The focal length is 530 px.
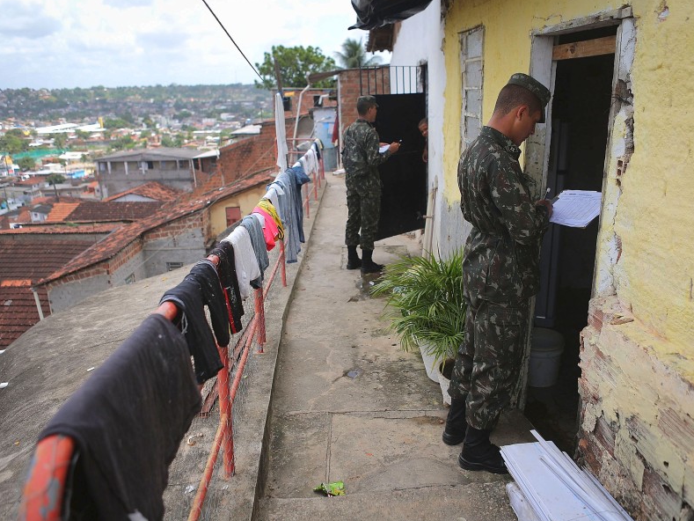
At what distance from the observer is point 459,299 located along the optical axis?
3971 millimetres

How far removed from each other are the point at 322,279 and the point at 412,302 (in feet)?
7.80

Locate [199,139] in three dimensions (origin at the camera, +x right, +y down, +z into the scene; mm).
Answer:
(-21842, -17877, 78525)

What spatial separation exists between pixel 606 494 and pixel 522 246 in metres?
1.24

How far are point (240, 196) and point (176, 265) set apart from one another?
2.66m

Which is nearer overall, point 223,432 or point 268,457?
point 223,432

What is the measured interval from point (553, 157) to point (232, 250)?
327 centimetres

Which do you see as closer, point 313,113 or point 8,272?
point 8,272

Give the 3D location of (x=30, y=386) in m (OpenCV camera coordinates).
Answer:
(-3.22, 1.28, 5.41)

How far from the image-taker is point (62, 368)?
18.5 ft

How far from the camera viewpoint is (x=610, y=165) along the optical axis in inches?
96.4

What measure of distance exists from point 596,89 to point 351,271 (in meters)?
3.28

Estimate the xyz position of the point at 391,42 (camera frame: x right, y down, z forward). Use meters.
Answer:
(1.11, -5.40, 13.16)

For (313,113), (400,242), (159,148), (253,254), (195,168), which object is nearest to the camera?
(253,254)

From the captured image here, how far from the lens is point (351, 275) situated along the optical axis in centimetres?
643

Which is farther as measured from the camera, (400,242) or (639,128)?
(400,242)

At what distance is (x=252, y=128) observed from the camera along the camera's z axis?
159ft

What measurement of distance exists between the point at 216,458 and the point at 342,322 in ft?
8.48

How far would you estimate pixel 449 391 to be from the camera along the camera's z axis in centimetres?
322

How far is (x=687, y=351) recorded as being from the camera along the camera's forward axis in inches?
78.6

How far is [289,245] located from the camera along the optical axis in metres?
5.54

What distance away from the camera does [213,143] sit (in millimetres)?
66955

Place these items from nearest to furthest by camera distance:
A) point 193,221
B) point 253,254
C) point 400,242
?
point 253,254, point 400,242, point 193,221
